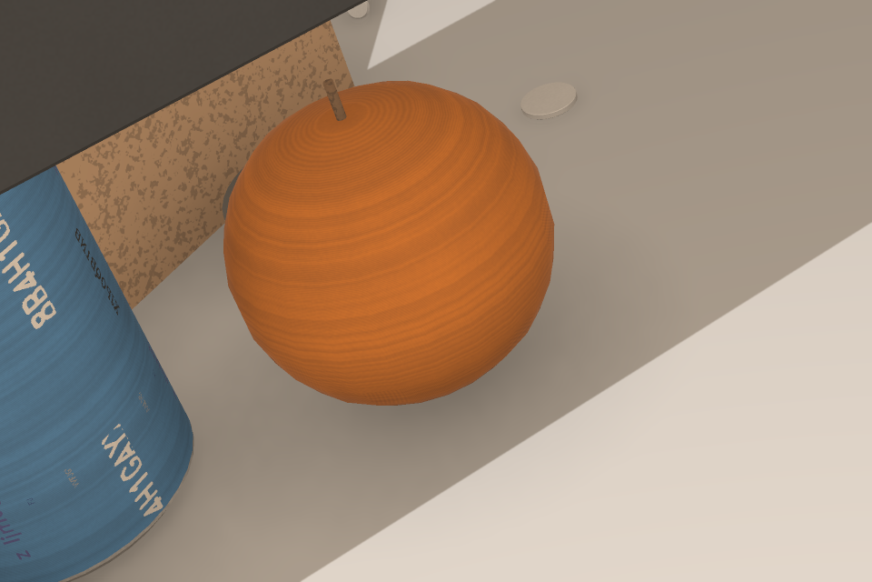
Could you figure out which of the spot at (787, 409) and the spot at (699, 134) is farther away?
1. the spot at (699, 134)
2. the spot at (787, 409)
1
What's the distance from my viewpoint to the spot at (344, 99)?
1. 6.5 centimeters
2. 37.4 centimeters
3. 11.7 centimeters
4. 20.9 centimeters
2
Looking at this photo, what's the depth of the spot at (136, 114)?
1. 23.9 centimeters
2. 13.9 centimeters
3. 41.1 centimeters
4. 70.7 centimeters
1
How much farther than the spot at (319, 222) is the spot at (141, 125) from the camera?
1. 4.3 centimeters
2. 10.8 centimeters
3. 6.8 centimeters
2
Depth estimate for the spot at (194, 140), please.
1. 78.0 centimeters
2. 17.7 centimeters
3. 47.6 centimeters
4. 29.0 centimeters
3
How far is the spot at (319, 222) away from the spot at (141, 125)?
1. 12.8 centimeters
2. 24.0 centimeters
3. 6.9 centimeters
1
Give the 3D distance separating the spot at (194, 140) and the spot at (699, 134).
1. 15.4 centimeters
2. 51.8 centimeters
3. 8.4 centimeters
4. 28.2 centimeters
1
